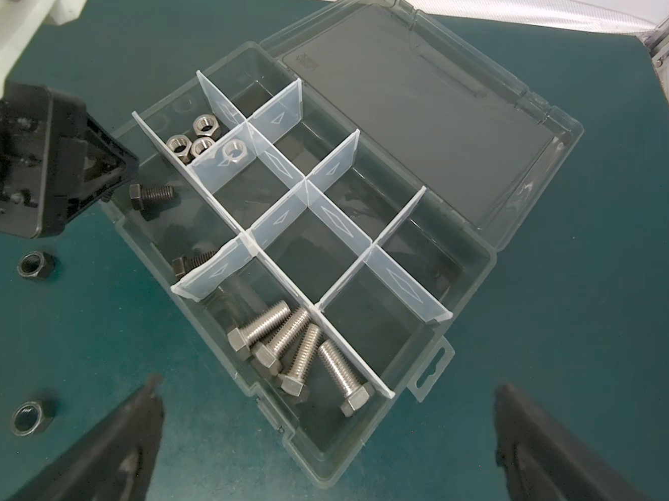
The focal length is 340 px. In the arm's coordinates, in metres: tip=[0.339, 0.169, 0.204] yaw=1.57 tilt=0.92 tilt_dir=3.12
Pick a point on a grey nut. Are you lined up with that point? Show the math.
Grey nut: at (35, 267)
Going straight down, the gripper lands at: (313, 392)
Gap right in the image ≈ -0.240 m
Gap up in the image ≈ 0.092 m
Image right, in the arm's axes = (cos(yaw), sin(yaw)) = (cos(1.57), sin(1.57)) = (0.001, 1.000)
Image up, in the arm's axes = (-sin(yaw), cos(yaw)) = (-1.000, 0.001)
Move = gap right · image right + gap up · image up = -0.240 · (0.001, 1.000) + 0.092 · (-1.000, 0.001) = (-0.092, -0.240) m
New position = tip + move = (0.339, 0.169) + (-0.092, -0.240) = (0.247, -0.071) m
Length of the move = √((-0.092)² + (-0.240)²) = 0.257 m
Lined up (within 0.02 m)? 0.257 ≥ 0.02, so no
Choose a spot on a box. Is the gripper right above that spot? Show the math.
Box: at (378, 168)
Going straight down, the gripper lands at: (313, 392)
Gap right in the image ≈ 0.060 m
Gap up in the image ≈ 0.177 m
Image right, in the arm's axes = (cos(yaw), sin(yaw)) = (cos(1.57), sin(1.57)) = (0.001, 1.000)
Image up, in the arm's axes = (-sin(yaw), cos(yaw)) = (-1.000, 0.001)
Move = gap right · image right + gap up · image up = 0.060 · (0.001, 1.000) + 0.177 · (-1.000, 0.001) = (-0.177, 0.060) m
New position = tip + move = (0.339, 0.169) + (-0.177, 0.060) = (0.162, 0.229) m
Length of the move = √((-0.177)² + 0.060²) = 0.187 m
Lined up (within 0.02 m)? 0.187 ≥ 0.02, so no
